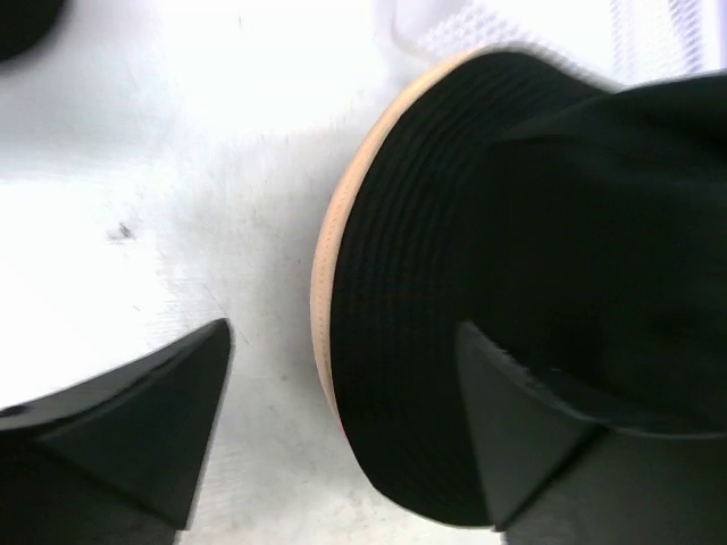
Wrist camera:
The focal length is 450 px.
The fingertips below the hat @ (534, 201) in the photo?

Yes.

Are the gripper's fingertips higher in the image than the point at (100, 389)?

Yes.

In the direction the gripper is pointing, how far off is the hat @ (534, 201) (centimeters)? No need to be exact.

5 cm from the fingertips.

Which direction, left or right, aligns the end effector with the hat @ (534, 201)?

My answer: right.

